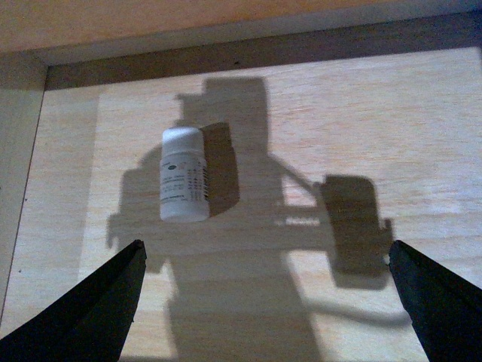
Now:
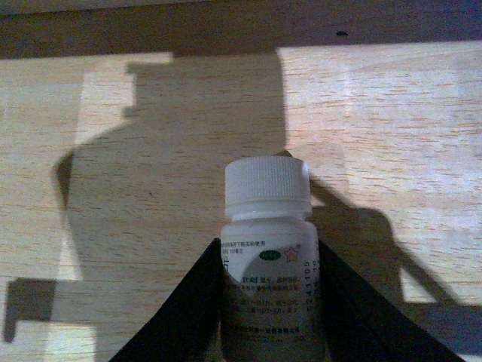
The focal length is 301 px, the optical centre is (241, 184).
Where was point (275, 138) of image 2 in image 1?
[200, 121]
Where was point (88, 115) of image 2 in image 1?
[102, 116]
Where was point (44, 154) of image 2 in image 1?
[79, 139]
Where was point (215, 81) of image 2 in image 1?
[169, 93]
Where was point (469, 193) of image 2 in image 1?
[297, 142]
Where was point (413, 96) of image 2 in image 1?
[273, 94]
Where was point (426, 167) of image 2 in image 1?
[276, 131]
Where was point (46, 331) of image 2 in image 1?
[84, 226]
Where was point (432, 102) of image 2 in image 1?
[282, 97]
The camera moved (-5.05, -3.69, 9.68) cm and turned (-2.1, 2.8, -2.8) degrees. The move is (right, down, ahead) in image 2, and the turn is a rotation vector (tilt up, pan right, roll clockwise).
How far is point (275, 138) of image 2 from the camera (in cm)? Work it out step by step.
Match in image 1: (200, 121)
Lens distortion: small
Corrected for the turn = (200, 121) rotated by (2.1, -2.8, 2.8) degrees = (188, 107)
Parallax in x = 188 - 275 = -87 px
Pixels from centre = 188 - 241 = -53 px
Depth = (focal length × move right - pixels from centre × move ahead) / parallax = (301 × (-5.05) - (-53) × 9.68) / (-87) = (-1520.05 - (-513.04)) / (-87) = -1007.01 / (-87) = 11.6 cm
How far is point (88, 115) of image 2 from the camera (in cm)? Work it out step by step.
Match in image 1: (102, 116)
Lens distortion: small
Corrected for the turn = (102, 116) rotated by (2.1, -2.8, 2.8) degrees = (86, 95)
Parallax in y = 95 - 115 = -20 px
Pixels from centre = 95 - 184 = -89 px
Depth = (focal length × move down - pixels from centre × move ahead) / parallax = (301 × (-3.69) - (-89) × 9.68) / (-20) = (-1110.69 - (-861.52)) / (-20) = -249.17 / (-20) = 12.5 cm
